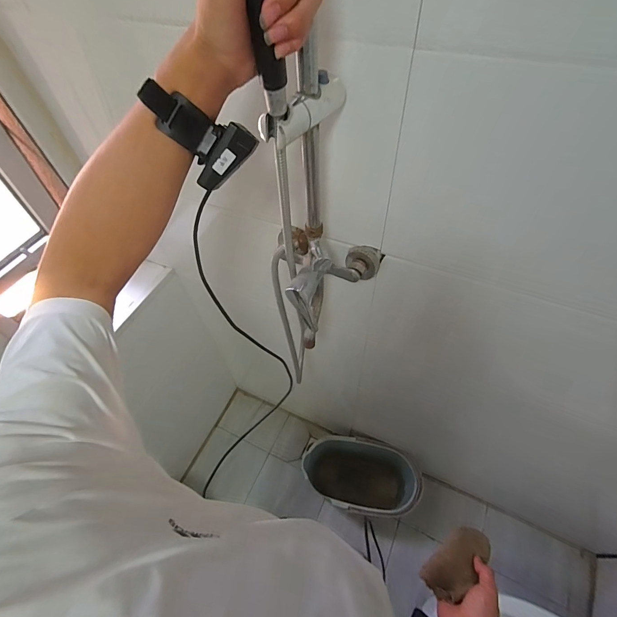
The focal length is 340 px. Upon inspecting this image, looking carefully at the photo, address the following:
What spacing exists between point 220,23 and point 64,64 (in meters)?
0.698

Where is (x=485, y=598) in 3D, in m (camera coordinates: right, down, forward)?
(0.262, 0.431, 0.519)

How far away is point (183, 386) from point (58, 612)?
1.187 meters

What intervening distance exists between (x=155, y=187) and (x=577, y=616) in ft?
6.159

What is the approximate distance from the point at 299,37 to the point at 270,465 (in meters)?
1.615

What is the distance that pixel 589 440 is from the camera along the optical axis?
4.486 ft

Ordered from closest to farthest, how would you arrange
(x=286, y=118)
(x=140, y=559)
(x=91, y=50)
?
(x=140, y=559)
(x=286, y=118)
(x=91, y=50)

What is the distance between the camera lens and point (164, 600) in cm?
21.9

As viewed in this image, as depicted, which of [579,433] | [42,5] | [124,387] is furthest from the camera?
[579,433]

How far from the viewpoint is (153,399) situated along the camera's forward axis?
3.907 ft

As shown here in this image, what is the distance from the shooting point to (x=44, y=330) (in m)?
0.274

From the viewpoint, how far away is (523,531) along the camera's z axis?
1377 millimetres

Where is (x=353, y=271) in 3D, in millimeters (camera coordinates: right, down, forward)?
(75, -64, 589)

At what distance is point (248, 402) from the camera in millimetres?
1672

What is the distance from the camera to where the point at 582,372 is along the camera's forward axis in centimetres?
141.1

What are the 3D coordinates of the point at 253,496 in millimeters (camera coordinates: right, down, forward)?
(-249, 833, 1529)

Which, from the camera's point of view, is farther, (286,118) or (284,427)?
(284,427)

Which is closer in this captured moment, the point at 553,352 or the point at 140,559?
the point at 140,559

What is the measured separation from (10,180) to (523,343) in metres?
1.920

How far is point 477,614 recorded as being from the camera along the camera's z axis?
501mm

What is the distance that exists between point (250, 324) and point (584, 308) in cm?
135.8

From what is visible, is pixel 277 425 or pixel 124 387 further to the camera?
pixel 277 425

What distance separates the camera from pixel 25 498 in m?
0.208
